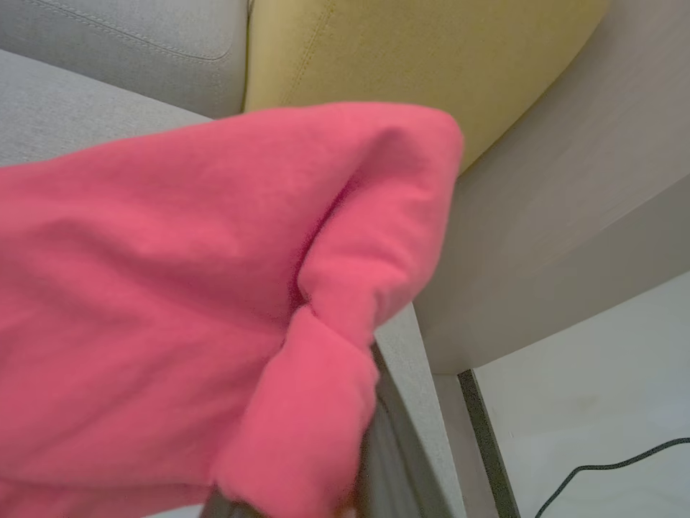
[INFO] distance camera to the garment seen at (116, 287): 9.5 centimeters
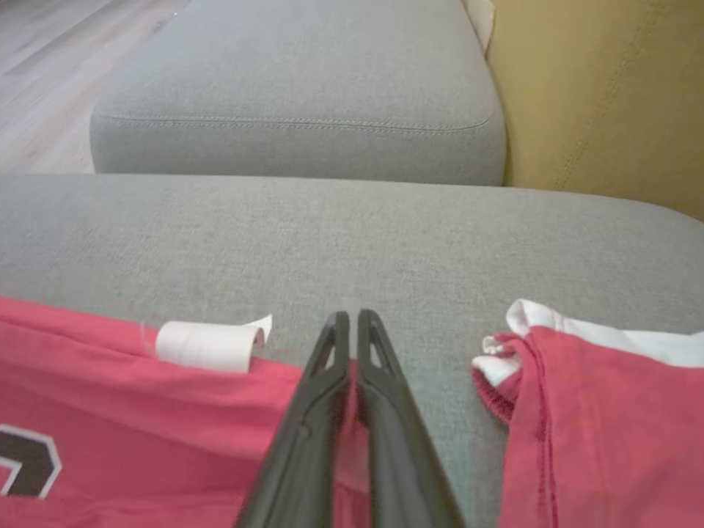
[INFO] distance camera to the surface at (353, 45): 51.5 centimeters
